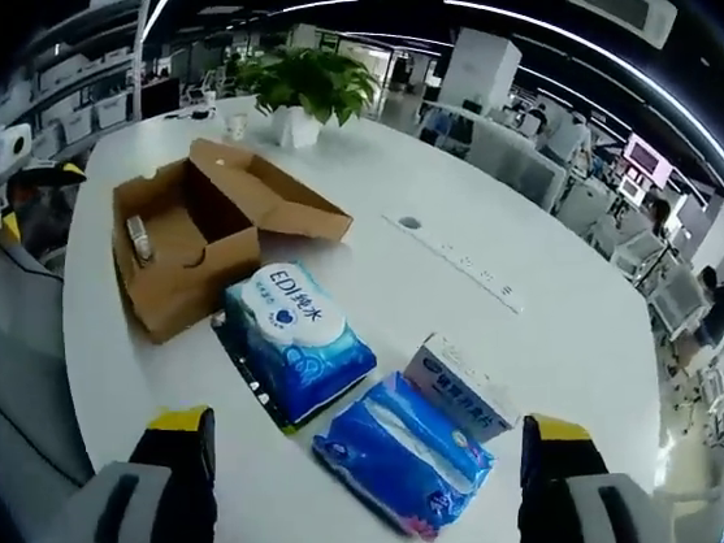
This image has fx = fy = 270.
**Question:** Is the spot at [260, 157] nearer to the point the photo was taken from than the small white-and-blue carton at [460, 389]?
**Answer:** no

**Question:** Is the light-blue wipes pack at [300, 338] nearer to the point the photo was taken from than the darker blue tissue pack at [408, 454]?
**Answer:** no

**Question:** Is the spot at [443, 212] nearer to the point the photo was taken from than the spot at [372, 455]?
**Answer:** no

**Question:** Is the spot at [221, 355] nearer to the point the photo was taken from than the spot at [385, 101]?
**Answer:** yes

**Question:** Is the spot at [324, 499] nearer to the point the photo was taken from than the spot at [387, 109]?
**Answer:** yes

